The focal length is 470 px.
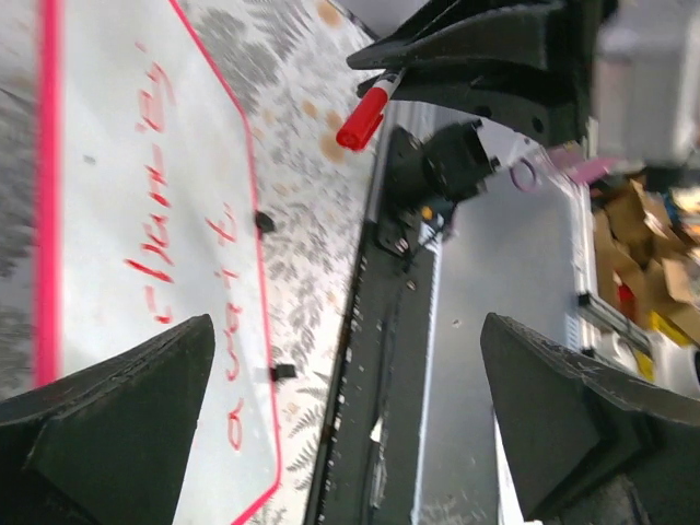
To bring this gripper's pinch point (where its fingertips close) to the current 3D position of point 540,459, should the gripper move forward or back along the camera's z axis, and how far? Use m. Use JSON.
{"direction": "back", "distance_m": 0.048}

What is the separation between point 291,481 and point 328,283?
206mm

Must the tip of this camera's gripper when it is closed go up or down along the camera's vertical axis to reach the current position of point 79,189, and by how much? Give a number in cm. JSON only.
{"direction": "up", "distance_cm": 5.0}

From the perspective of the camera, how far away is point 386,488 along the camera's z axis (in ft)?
1.63

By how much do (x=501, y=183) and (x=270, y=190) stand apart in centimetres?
48.2

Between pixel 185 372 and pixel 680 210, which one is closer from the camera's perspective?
pixel 185 372

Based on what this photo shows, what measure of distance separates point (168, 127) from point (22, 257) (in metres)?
0.17

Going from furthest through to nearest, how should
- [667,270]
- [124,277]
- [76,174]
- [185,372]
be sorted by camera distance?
[667,270] > [124,277] > [76,174] > [185,372]

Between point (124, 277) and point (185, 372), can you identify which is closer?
point (185, 372)

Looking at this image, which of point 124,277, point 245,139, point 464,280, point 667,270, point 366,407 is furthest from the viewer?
point 667,270

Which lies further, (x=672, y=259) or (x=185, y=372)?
(x=672, y=259)

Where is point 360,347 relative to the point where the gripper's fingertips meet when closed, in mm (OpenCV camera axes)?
(12, 75, 381)

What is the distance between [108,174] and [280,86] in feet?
1.29

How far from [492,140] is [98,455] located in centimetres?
51.9

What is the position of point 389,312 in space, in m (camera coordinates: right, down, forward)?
(0.049, 0.061, 0.573)

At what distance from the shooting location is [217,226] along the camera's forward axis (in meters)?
0.35

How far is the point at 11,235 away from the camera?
0.35m

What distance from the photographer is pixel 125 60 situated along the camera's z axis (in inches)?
9.57

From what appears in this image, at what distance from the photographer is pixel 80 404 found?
0.256ft

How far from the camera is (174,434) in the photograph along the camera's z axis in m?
0.12

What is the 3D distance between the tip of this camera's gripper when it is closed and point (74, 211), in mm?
120

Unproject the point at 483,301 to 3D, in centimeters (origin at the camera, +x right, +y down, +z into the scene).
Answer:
(20.0, 5.8, 70.0)

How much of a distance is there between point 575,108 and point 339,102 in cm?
47.3

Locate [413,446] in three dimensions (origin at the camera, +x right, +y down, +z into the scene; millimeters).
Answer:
(74, 212, 536)

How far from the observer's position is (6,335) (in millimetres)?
334

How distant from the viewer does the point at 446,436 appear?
57.4 centimetres

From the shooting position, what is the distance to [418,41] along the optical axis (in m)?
0.25
